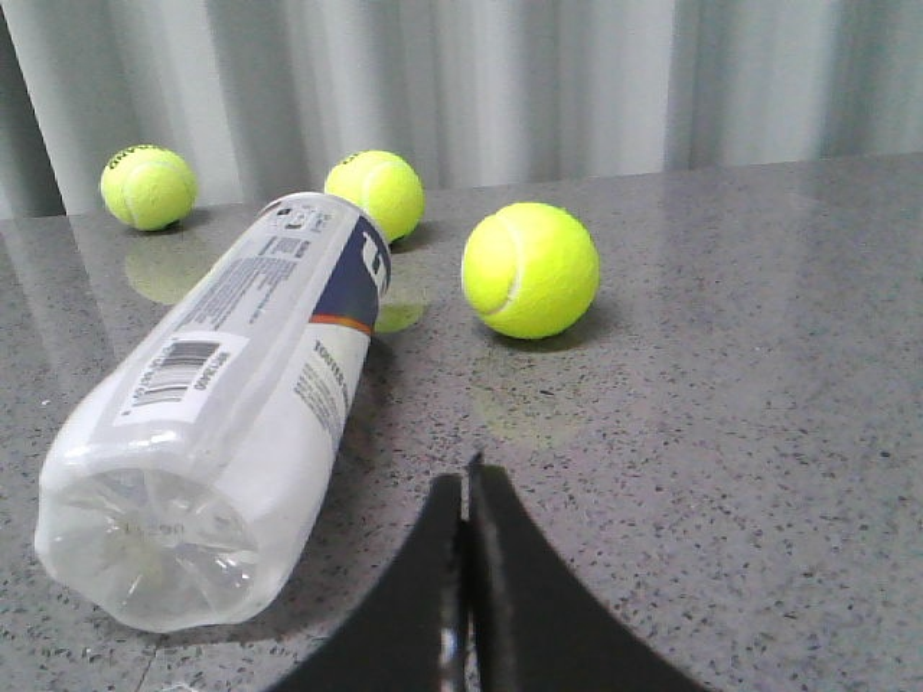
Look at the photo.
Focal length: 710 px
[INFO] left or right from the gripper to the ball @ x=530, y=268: Right.
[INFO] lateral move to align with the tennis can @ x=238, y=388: Left 6 centimeters.
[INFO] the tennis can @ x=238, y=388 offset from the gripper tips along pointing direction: 8 centimeters.
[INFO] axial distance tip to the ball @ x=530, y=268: 21 centimeters.
